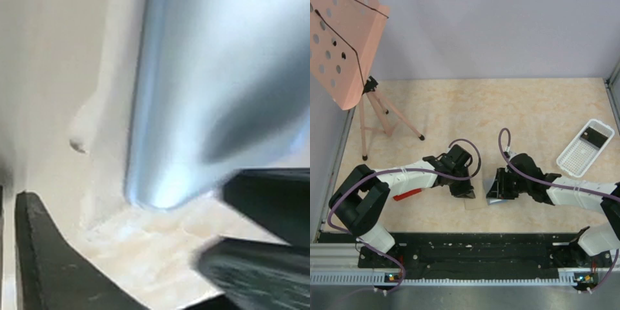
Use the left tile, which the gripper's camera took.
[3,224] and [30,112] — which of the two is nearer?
[3,224]

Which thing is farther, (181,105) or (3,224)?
(181,105)

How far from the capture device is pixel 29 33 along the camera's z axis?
13.1cm

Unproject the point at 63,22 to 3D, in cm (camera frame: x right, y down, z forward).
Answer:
(-2.0, -2.9, 13.5)

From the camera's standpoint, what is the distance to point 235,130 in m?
0.18

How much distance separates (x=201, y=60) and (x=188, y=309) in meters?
0.17

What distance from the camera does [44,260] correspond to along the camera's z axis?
0.317 feet

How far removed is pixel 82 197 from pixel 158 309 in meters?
0.11

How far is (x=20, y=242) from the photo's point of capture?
10.4cm

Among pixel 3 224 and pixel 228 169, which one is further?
pixel 228 169

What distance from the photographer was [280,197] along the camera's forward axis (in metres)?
0.17

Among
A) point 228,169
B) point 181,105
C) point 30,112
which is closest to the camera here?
point 30,112

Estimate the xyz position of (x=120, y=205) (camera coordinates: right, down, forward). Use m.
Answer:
(-0.012, 0.016, 0.201)

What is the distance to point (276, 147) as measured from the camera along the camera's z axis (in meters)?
0.20

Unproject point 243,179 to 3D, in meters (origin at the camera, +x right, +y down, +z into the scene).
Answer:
(0.023, 0.007, 0.176)

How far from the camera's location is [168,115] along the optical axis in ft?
0.56

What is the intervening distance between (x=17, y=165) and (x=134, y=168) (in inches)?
1.74

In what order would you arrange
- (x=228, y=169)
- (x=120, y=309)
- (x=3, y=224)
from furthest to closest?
1. (x=228, y=169)
2. (x=3, y=224)
3. (x=120, y=309)

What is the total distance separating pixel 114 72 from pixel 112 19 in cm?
1.6

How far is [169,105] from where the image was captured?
0.548 ft

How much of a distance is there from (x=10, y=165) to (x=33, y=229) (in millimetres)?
44

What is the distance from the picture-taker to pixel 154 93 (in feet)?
0.54

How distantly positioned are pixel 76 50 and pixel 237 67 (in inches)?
1.76
